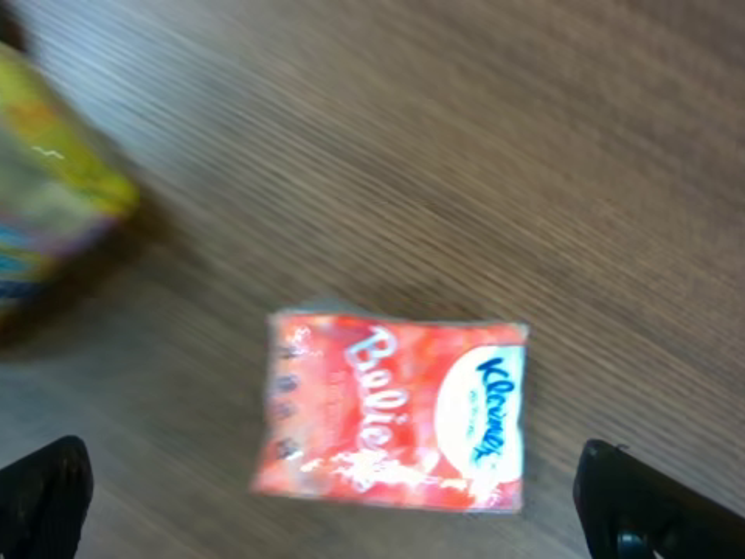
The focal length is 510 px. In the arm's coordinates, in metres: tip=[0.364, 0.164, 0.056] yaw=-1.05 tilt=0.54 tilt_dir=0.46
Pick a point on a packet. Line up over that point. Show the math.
Packet: at (395, 390)
Going straight down, the gripper lands at: (328, 427)
Gap right in the image ~ 0.018 m
Gap up in the image ~ 0.009 m
Image right, in the arm's axes = (cos(yaw), sin(yaw)) = (cos(-1.05), sin(-1.05)) = (0.498, -0.867)
Image up, in the arm's axes = (-sin(yaw), cos(yaw)) = (0.867, 0.498)
Move = gap right * image right + gap up * image up = 0.018 * (0.498, -0.867) + 0.009 * (0.867, 0.498) = (0.017, -0.011) m
Goal = tip + move = (0.364, 0.164) + (0.017, -0.011) = (0.381, 0.153) m
Length of the move = sqrt(0.017**2 + (-0.011)**2) = 0.02025 m
Lined up to begin with (within 0.02 m)? 0.02025 >= 0.02, so no
